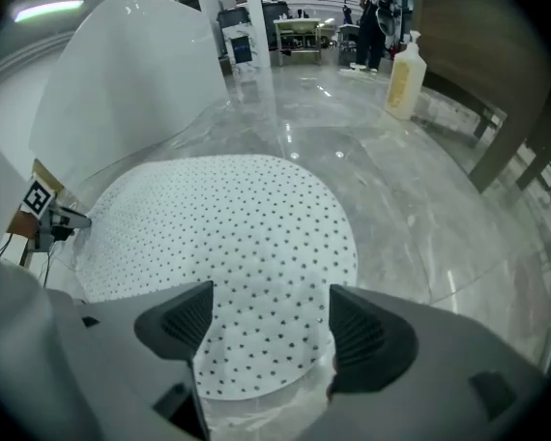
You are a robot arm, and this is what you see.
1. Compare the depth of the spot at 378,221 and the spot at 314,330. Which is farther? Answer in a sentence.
In this photo, of the spot at 378,221 and the spot at 314,330, the more distant one is the spot at 378,221.
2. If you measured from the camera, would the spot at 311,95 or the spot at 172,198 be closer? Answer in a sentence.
Out of the spot at 311,95 and the spot at 172,198, closest to the camera is the spot at 172,198.
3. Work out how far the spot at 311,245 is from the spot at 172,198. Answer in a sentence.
The straight-line distance between the spot at 311,245 and the spot at 172,198 is 25.5 cm.
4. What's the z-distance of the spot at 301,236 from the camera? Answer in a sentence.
From the look of it, the spot at 301,236 is 17.5 cm from the camera.
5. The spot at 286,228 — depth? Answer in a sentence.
From where the picture was taken, the spot at 286,228 is about 18.2 cm away.
